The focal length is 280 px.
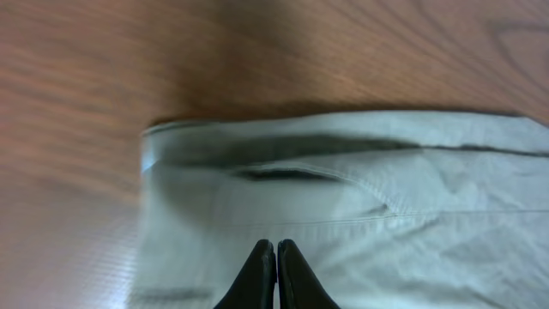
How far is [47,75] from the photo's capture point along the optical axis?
0.176 metres

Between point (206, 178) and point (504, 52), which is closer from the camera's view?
point (206, 178)

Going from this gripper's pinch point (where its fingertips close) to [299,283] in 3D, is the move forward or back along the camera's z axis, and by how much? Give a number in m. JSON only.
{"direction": "back", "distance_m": 0.032}

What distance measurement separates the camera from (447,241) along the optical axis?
24.8cm

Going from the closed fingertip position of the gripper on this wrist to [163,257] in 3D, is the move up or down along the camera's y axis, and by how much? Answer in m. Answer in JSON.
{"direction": "down", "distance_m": 0.036}

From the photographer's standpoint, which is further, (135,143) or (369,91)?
(369,91)

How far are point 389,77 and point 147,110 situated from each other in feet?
0.669

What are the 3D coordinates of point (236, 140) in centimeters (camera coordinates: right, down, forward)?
(-3.0, -1.1, 20.4)

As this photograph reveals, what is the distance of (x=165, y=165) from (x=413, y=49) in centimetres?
23.9

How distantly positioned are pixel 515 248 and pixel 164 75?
35.9cm

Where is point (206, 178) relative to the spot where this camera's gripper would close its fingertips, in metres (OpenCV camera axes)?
(-0.049, -0.017, 0.102)

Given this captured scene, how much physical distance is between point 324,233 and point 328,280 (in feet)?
0.122

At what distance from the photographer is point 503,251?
0.270 meters

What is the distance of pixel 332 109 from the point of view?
23.3cm

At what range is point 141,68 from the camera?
7.56 inches

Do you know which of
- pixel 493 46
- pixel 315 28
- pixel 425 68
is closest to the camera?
pixel 315 28

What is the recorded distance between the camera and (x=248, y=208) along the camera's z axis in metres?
0.203

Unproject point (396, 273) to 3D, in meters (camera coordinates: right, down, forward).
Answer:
(0.101, 0.100, 0.233)

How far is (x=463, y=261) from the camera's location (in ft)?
0.833

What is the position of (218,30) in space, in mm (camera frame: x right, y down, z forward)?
(-44, -93, 207)

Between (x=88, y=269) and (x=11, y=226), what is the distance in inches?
2.03

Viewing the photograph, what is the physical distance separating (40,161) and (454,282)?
0.339m

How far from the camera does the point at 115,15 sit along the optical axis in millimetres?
188

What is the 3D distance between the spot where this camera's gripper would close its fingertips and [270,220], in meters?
0.113

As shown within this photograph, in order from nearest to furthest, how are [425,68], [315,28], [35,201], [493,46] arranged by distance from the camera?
[35,201]
[315,28]
[425,68]
[493,46]

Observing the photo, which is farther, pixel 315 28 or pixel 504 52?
pixel 504 52

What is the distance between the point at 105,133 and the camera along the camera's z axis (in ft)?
0.608
